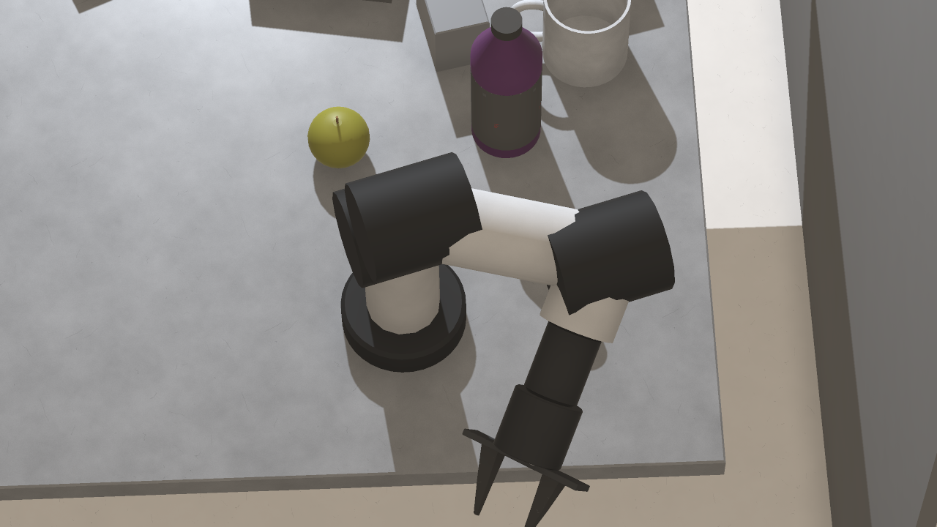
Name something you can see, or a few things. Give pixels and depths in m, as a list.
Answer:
- bottle (506, 86): 3.025 m

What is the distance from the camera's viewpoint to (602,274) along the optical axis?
9.050ft

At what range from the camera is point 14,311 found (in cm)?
306.3

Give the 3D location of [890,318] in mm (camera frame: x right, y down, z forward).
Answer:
(432, 56, 3225)

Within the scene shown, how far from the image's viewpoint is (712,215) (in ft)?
13.052

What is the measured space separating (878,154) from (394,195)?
0.720m

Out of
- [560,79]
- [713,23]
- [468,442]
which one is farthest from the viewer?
[713,23]

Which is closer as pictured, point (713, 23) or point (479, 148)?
point (479, 148)

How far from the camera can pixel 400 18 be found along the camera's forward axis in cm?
322.3

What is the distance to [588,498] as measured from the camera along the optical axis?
379.1 centimetres

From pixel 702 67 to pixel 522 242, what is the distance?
1.370 meters

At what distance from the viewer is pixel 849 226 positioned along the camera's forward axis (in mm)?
3519

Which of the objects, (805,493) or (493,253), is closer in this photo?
(493,253)

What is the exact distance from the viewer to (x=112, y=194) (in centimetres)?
312.6

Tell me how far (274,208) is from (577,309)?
1.503ft

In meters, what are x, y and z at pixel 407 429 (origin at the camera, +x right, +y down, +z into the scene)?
(-0.058, 0.158, 2.998)

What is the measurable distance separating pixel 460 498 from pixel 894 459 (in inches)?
28.30

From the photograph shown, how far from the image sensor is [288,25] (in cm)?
322.1
